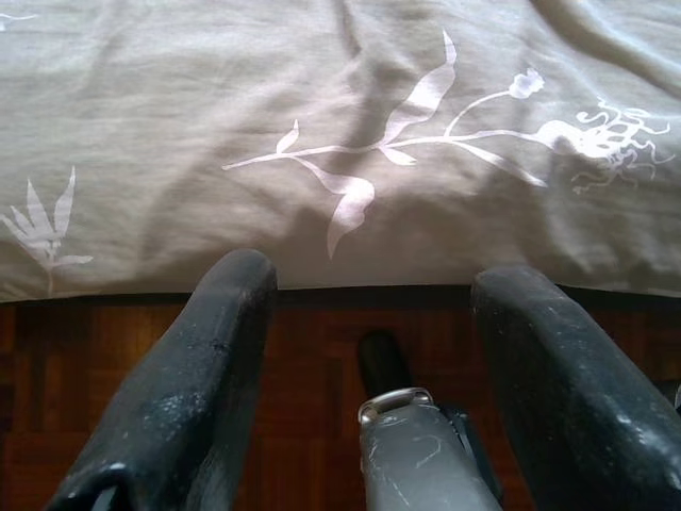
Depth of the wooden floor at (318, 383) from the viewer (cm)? 71.8 cm from the camera.
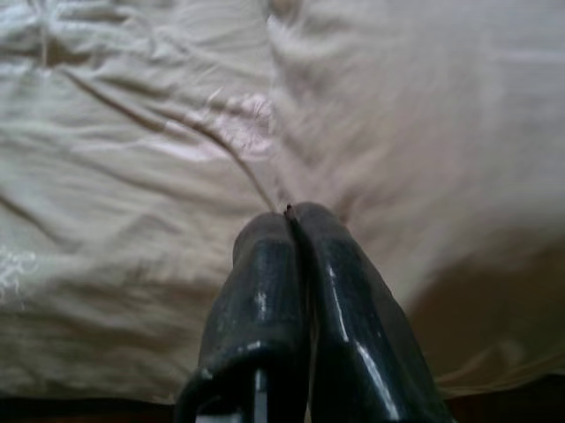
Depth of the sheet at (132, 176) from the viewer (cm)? 29.6 cm from the camera.
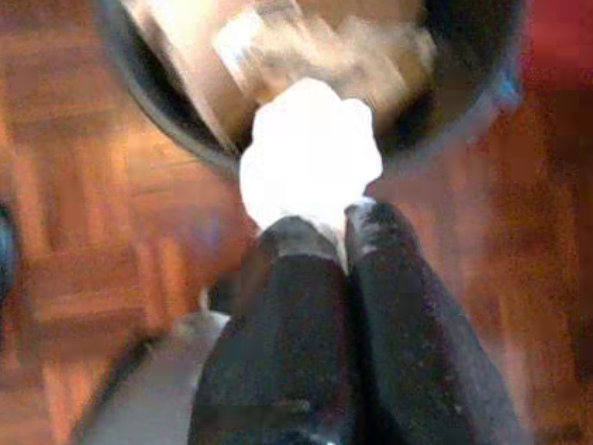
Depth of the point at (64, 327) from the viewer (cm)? 66.4 cm from the camera.
